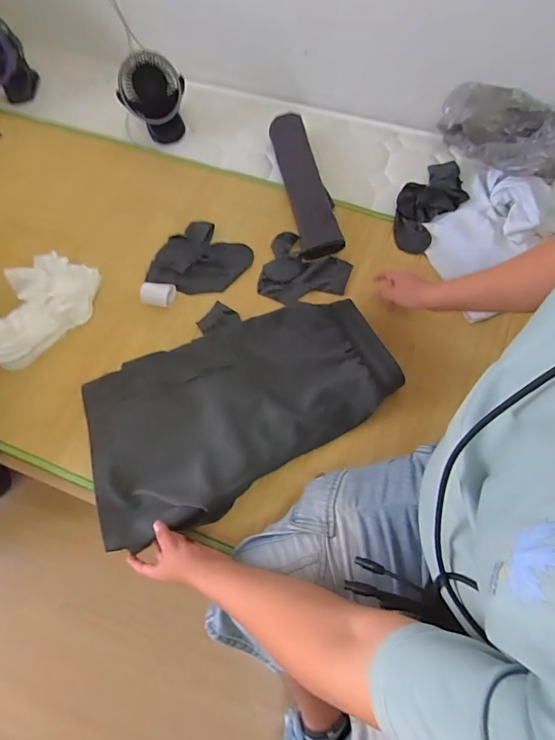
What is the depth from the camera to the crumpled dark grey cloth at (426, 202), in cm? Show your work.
Opposite edges: (458, 166), (395, 243)
Real size parallel to the image plane ≈ 21.5 cm
Apparent size = √((458 - 395)² + (243 - 166)²) = 99 px
Focal length ≈ 410 px
Distance from the camera = focal length · real size / apparent size = 410 · 21.5 / 99 = 89.0 cm
